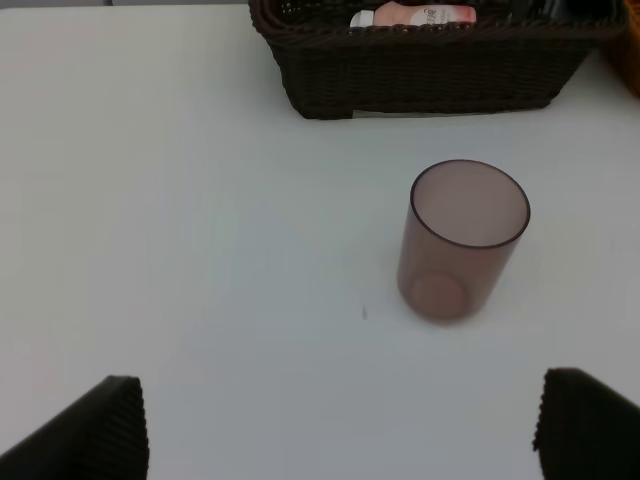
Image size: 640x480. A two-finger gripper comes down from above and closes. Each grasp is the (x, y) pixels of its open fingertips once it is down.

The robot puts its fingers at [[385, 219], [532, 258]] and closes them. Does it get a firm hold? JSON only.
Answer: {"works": true}

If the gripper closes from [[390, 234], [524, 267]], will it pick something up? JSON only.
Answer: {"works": true}

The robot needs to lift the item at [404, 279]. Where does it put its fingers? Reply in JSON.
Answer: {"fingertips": [[388, 208], [532, 256]]}

